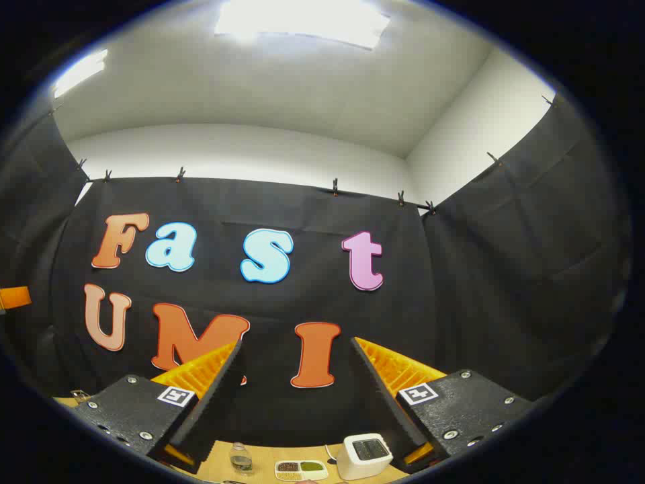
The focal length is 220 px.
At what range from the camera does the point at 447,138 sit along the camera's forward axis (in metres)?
1.112

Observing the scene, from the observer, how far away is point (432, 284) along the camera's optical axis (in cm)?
71.5

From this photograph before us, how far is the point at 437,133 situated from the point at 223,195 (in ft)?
4.900

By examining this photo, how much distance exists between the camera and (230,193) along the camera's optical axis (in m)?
0.687

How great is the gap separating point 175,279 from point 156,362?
0.305 metres

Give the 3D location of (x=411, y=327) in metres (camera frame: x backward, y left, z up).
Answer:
(-0.627, -0.309, -0.320)

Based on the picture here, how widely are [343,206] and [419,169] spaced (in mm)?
1129

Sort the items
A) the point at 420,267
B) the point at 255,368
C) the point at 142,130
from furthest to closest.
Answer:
the point at 142,130 → the point at 420,267 → the point at 255,368

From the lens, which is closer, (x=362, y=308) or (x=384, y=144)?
(x=362, y=308)

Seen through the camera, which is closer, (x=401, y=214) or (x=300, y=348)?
(x=300, y=348)

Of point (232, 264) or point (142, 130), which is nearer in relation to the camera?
point (232, 264)

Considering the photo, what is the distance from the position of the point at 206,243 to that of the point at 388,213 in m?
0.648

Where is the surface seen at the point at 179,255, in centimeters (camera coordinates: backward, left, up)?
(-54.1, 42.7, -4.5)

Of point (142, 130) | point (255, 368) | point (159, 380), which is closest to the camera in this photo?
point (159, 380)

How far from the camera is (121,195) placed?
22.67 inches

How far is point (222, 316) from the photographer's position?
1.634 feet

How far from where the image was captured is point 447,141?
1.128 metres

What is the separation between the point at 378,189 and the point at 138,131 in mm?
2226

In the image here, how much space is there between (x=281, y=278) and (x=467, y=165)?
4.065 feet

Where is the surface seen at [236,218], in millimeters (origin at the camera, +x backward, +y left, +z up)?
(-645, 273, 86)

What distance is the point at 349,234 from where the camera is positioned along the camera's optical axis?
70.5 cm

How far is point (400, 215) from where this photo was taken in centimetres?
80.1

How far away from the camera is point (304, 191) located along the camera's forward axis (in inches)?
29.37
